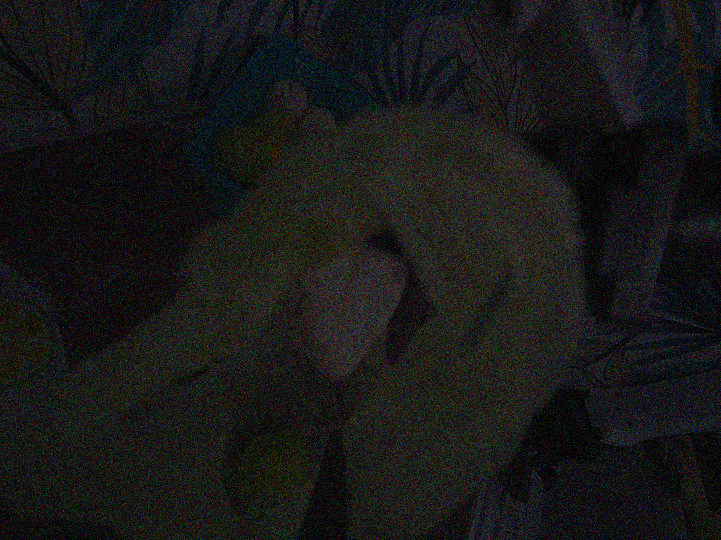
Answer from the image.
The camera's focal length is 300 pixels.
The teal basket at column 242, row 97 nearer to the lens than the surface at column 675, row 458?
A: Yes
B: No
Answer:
A
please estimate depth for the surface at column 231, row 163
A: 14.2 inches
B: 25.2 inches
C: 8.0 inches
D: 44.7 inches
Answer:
A
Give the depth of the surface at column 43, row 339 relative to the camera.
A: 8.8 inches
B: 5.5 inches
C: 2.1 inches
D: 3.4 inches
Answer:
A
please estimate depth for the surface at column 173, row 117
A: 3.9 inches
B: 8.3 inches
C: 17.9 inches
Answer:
C
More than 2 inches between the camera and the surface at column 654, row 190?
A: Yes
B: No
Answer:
A
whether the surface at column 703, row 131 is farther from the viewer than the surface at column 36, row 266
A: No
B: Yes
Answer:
B
